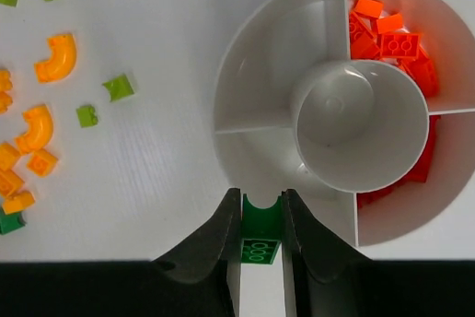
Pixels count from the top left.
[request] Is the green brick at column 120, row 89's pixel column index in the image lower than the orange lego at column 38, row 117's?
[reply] no
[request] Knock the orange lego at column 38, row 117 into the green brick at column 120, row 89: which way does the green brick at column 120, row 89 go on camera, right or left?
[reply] right
